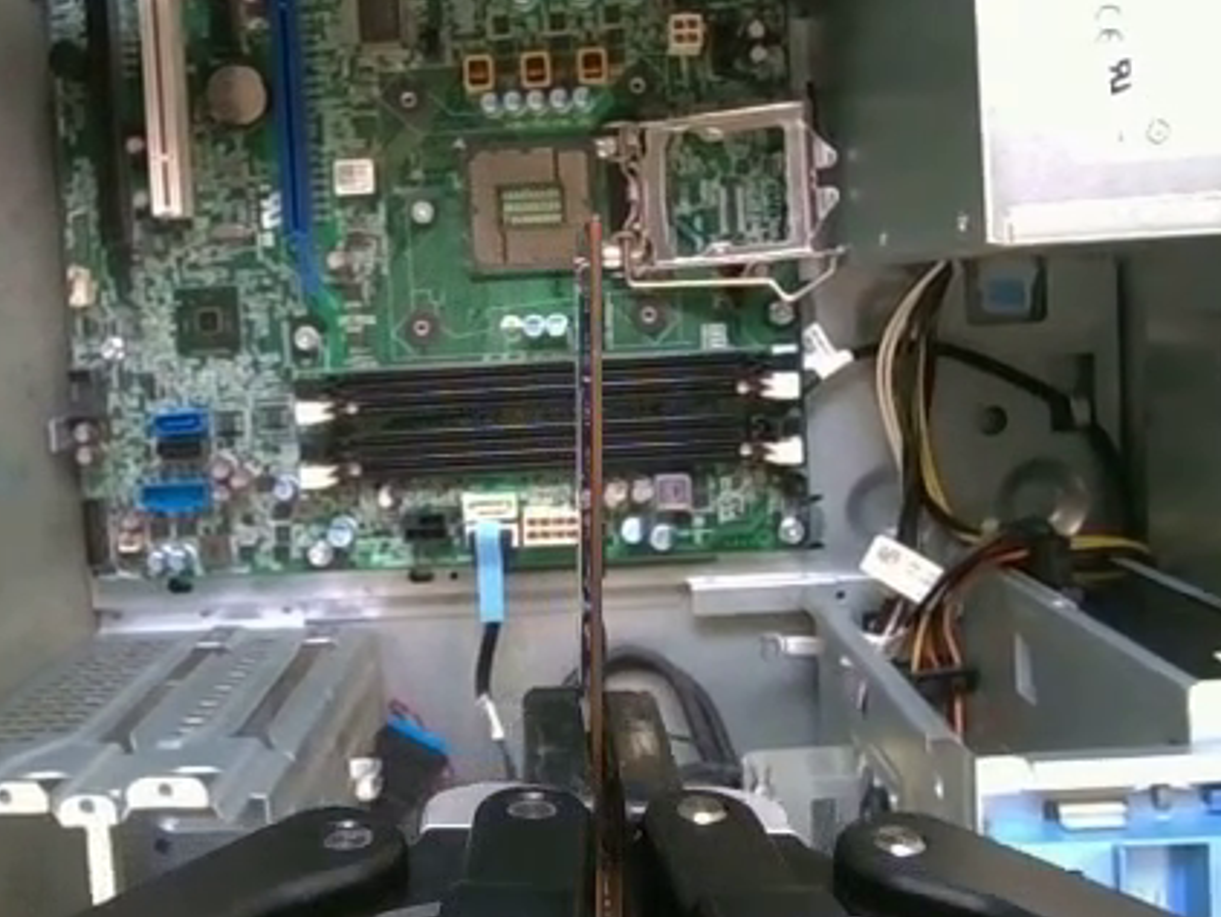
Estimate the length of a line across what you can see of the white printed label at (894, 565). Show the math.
True span ~ 2.1 cm
Endpoints: (870, 551), (932, 588)
Span in the image = sqrt((932 - 870)**2 + (588 - 551)**2) = 72 px
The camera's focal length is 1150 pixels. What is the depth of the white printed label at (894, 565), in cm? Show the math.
Depth = focal length * true span / span in the image = 1150 * 2.1 / 72 = 33.5 cm
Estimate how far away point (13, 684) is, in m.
0.338
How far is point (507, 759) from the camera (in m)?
0.374
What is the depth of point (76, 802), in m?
0.246
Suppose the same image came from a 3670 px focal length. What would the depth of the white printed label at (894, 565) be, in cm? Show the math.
Depth = focal length * true span / span in the image = 3670 * 2.1 / 72 = 107.0 cm
